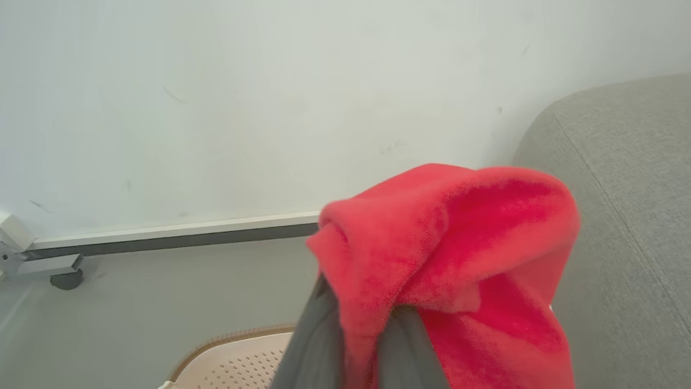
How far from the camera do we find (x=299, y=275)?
2.420 feet

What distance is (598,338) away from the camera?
0.265 m

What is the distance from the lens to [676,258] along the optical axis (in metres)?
0.236

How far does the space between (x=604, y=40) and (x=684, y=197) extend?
351mm

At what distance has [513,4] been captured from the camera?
50.1cm

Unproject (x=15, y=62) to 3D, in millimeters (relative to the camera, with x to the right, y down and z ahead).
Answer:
(-569, -227, 640)

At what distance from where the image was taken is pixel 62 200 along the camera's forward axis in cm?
82.7

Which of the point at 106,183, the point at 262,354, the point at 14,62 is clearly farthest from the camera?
the point at 106,183

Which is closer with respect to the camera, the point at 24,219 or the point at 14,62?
the point at 14,62

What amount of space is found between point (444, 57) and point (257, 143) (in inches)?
14.36

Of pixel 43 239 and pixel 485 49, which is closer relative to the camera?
pixel 485 49

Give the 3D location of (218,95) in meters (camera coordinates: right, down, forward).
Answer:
(-0.218, -0.168, 0.638)

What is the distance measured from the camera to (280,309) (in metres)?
0.683

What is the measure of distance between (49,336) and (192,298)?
1.088 feet

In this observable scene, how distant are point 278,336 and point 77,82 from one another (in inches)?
22.29

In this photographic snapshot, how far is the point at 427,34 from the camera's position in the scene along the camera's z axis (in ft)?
1.770

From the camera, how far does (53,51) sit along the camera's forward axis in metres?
0.622

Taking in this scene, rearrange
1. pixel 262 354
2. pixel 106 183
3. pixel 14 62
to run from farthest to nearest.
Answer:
pixel 106 183 → pixel 14 62 → pixel 262 354

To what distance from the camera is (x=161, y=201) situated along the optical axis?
2.617ft

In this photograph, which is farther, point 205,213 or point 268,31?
point 205,213

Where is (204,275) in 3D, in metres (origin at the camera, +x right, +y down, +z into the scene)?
(-0.318, 0.183, 0.798)

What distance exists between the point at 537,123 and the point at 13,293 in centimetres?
119.4

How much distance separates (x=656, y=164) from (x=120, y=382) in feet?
2.850
